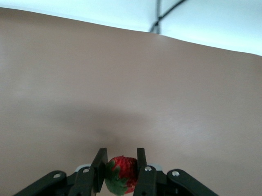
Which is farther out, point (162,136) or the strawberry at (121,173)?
Point (162,136).
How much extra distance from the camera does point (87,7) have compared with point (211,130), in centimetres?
~4.9 centimeters.
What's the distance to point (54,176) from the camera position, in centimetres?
~10.7 centimeters.
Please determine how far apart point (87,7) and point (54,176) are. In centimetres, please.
~33.7 centimeters.
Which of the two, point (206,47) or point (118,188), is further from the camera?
Point (206,47).
